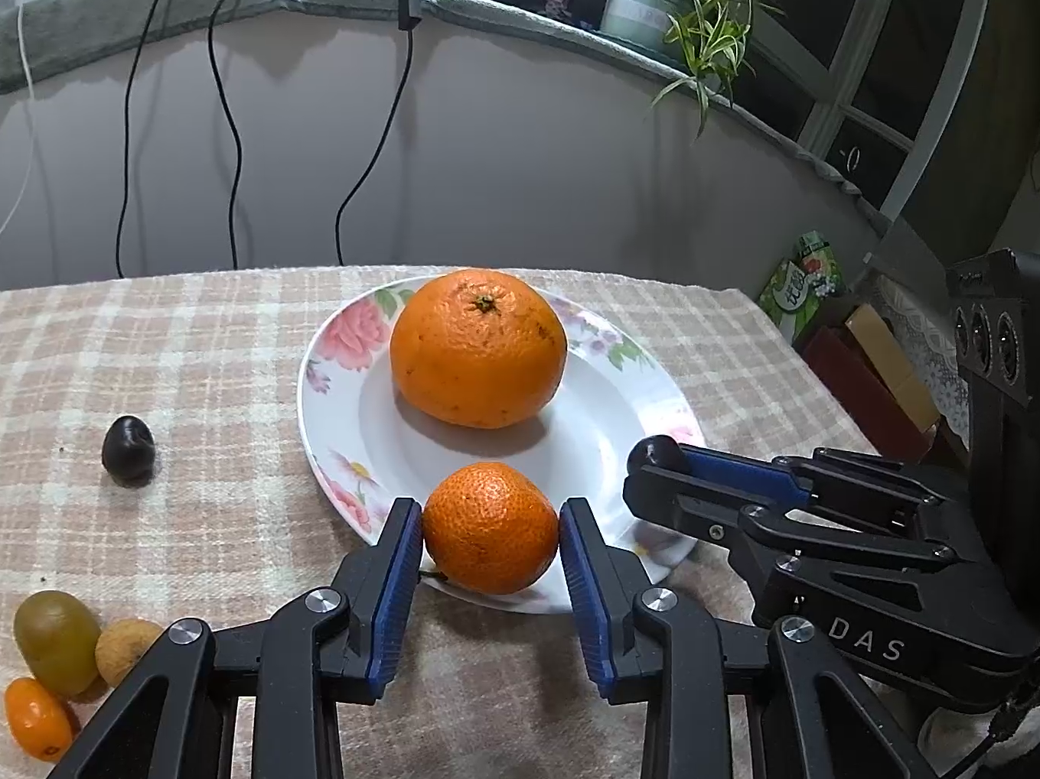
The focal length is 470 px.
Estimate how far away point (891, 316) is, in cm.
86.7
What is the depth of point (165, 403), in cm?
17.2
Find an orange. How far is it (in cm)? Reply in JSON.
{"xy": [478, 349], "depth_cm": 16.9}
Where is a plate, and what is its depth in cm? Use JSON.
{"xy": [348, 410], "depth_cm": 17.4}
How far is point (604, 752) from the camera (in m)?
0.12
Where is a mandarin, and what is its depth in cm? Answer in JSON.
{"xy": [490, 529], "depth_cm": 10.9}
